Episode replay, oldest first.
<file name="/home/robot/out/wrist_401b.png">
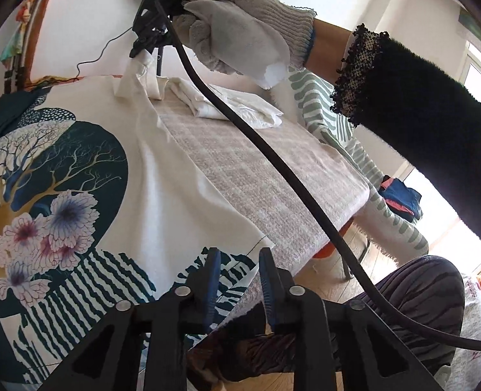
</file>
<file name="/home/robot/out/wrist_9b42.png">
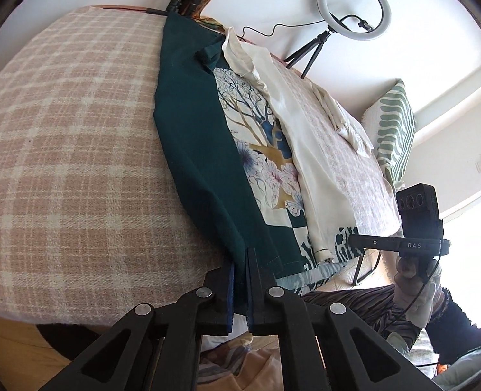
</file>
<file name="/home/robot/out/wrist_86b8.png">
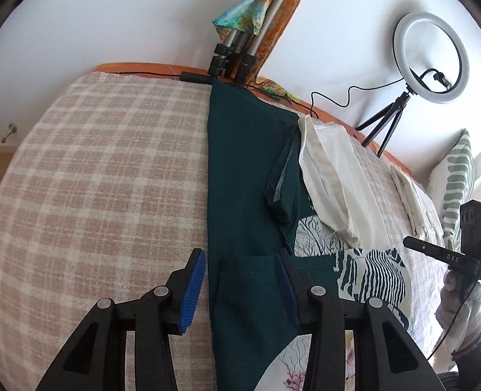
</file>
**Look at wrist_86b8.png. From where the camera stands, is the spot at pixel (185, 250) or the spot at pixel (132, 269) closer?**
spot at pixel (132, 269)

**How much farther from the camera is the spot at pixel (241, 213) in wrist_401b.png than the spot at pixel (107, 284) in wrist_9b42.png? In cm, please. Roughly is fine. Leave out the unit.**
11

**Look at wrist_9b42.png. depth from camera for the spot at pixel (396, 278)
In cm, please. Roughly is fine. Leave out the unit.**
22

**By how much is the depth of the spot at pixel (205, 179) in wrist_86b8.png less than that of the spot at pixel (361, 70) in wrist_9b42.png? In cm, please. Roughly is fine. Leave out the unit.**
44

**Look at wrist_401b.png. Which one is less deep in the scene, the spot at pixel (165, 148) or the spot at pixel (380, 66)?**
spot at pixel (380, 66)

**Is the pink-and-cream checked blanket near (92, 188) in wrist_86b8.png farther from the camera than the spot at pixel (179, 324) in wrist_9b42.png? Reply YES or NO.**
YES.

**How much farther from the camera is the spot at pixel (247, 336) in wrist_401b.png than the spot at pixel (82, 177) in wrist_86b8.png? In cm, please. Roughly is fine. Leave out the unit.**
20

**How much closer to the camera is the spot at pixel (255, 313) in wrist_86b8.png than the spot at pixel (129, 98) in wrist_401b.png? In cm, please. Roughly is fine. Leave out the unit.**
15

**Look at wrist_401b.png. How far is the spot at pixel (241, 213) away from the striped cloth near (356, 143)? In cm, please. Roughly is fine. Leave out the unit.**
109

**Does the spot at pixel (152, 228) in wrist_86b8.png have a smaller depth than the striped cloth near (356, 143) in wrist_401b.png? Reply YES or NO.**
YES.

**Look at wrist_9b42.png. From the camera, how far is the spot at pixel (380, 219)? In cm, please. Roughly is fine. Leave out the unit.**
43

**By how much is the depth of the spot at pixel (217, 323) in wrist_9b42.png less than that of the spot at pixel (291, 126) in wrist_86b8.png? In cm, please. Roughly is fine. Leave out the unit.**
25

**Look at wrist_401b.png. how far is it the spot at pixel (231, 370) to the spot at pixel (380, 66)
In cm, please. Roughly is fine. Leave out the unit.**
53

